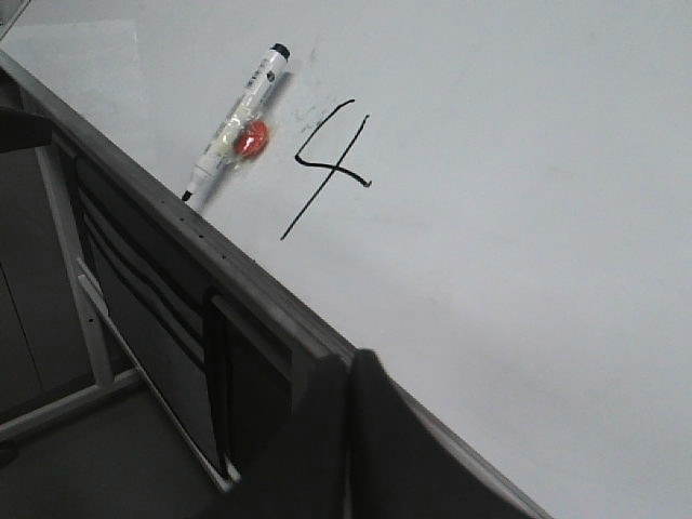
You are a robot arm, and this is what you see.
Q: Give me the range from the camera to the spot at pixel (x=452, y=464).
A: Approx. 7.2 centimeters
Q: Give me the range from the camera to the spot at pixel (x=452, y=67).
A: Approx. 31.5 centimeters
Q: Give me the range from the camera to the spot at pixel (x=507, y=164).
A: Approx. 27.1 centimeters
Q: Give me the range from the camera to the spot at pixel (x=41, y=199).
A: Approx. 95.9 centimeters
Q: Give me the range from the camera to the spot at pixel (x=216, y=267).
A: Approx. 34.6 centimeters
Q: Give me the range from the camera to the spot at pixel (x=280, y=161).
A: Approx. 36.2 centimeters
